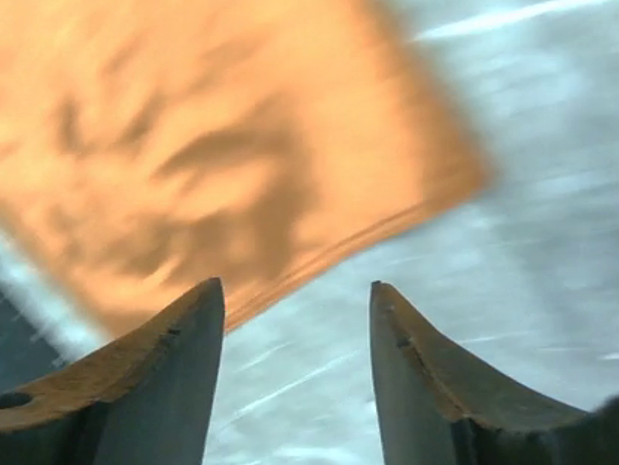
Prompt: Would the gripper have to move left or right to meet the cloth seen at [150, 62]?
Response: left

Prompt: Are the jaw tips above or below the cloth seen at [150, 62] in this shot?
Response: below

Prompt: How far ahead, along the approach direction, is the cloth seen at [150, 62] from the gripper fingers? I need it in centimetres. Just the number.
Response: 14.1

